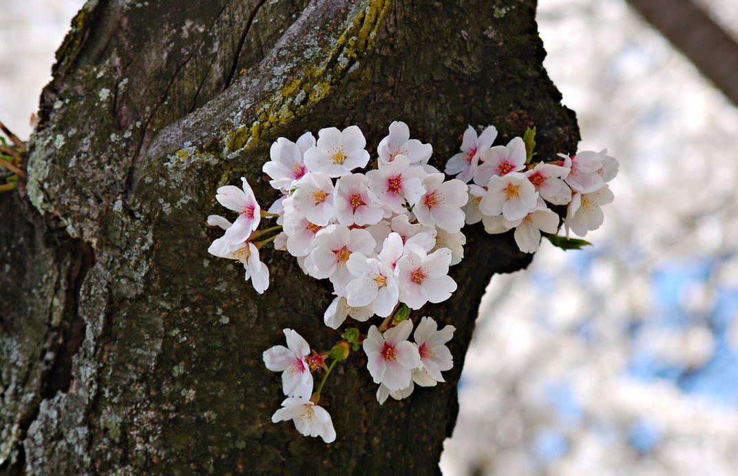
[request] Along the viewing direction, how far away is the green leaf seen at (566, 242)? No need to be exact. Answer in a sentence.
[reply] The camera is 52 centimetres from the green leaf seen at (566, 242).
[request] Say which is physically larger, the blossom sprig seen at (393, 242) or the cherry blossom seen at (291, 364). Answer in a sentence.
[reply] That's the blossom sprig.
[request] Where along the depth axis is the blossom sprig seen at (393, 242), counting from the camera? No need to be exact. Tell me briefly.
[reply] Around 43 centimetres.
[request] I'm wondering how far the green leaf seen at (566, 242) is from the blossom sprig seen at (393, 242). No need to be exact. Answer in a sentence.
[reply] I get 13 centimetres.
